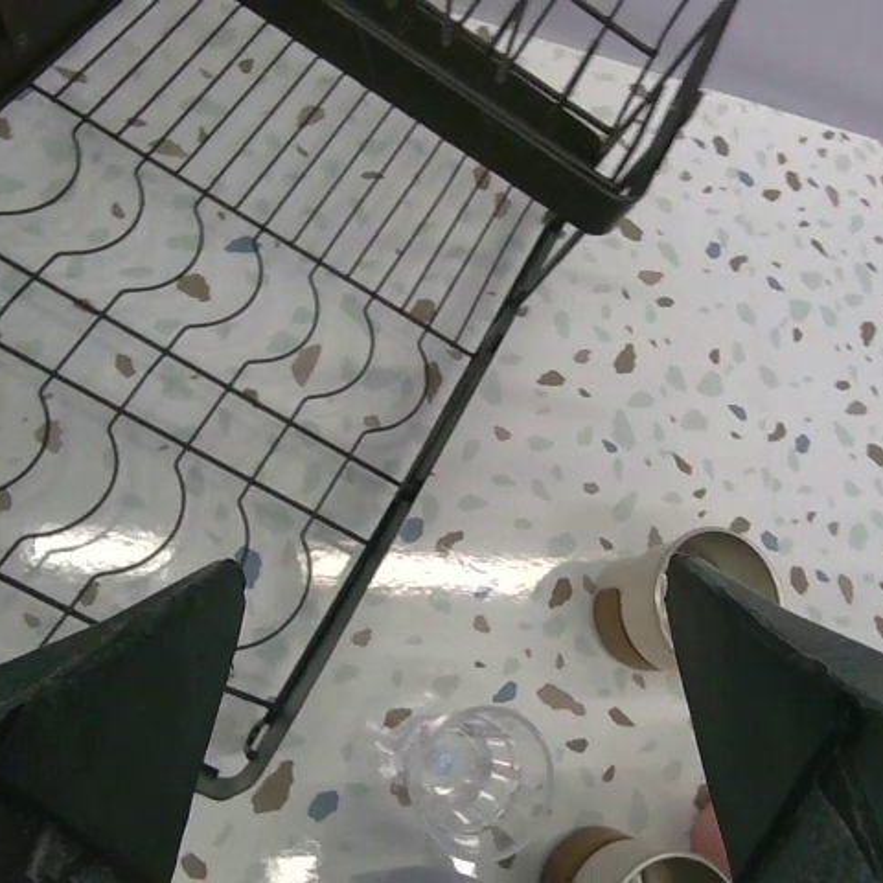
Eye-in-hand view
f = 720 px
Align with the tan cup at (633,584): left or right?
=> right
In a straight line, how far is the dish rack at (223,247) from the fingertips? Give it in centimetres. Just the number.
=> 33
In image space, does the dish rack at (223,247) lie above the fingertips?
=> yes
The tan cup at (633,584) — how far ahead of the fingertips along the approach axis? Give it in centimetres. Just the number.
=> 12
